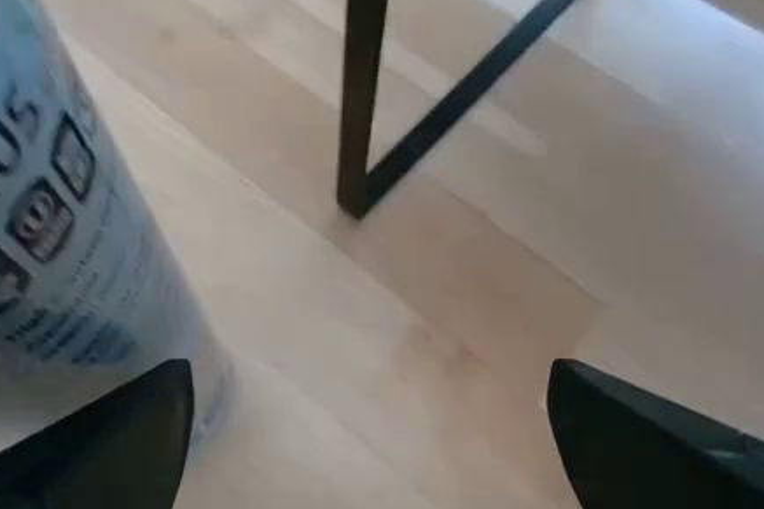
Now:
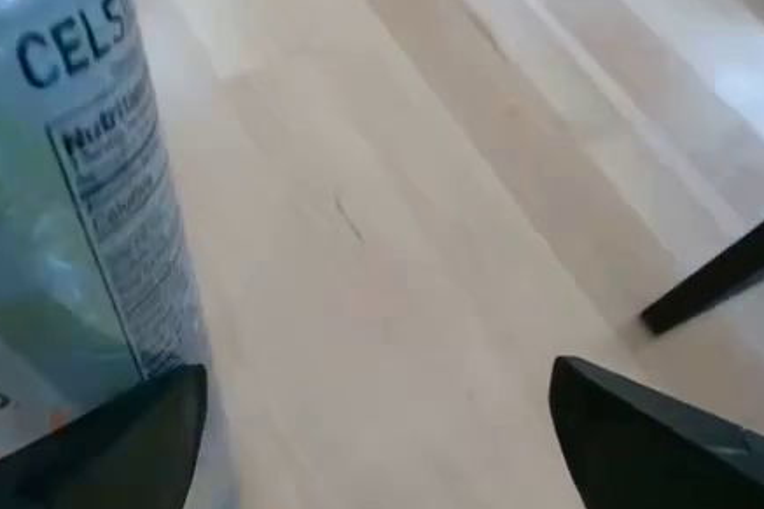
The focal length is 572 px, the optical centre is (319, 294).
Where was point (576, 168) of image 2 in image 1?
[245, 72]
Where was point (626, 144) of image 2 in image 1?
[294, 25]
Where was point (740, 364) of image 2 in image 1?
[451, 215]
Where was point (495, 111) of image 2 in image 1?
[146, 41]
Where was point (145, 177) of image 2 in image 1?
moved
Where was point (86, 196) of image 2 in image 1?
moved
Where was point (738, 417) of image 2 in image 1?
[458, 270]
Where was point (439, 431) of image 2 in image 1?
hidden
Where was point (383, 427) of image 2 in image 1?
hidden
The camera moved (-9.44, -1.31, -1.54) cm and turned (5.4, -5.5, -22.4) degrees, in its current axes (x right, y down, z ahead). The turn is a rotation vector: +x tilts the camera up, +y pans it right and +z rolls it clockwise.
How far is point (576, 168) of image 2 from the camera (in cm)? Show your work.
Match in image 1: (245, 72)
Lens distortion: small
With the camera's turn undone = (245, 72) rotated by (-5.4, 5.5, 22.4) degrees = (377, 130)
Parallax in x = 377 − 576 = -199 px
Pixels from centre = 377 − 319 = 58 px
Depth = (focal length × move right − pixels from centre × move ahead) ÷ parallax = (572 × (-9.44) − 58 × (-1.54)) ÷ (-199) = (-5399.68 − (-89.32)) ÷ (-199) = -5310.36 ÷ (-199) = 26.7 cm
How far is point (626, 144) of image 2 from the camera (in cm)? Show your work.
Match in image 1: (294, 25)
Lens distortion: small
With the camera's turn undone = (294, 25) rotated by (-5.4, 5.5, 22.4) degrees = (439, 106)
Parallax in x = 439 − 626 = -187 px
Pixels from centre = 439 − 319 = 120 px
Depth = (focal length × move right − pixels from centre × move ahead) ÷ parallax = (572 × (-9.44) − 120 × (-1.54)) ÷ (-187) = (-5399.68 − (-184.8)) ÷ (-187) = -5214.88 ÷ (-187) = 27.9 cm
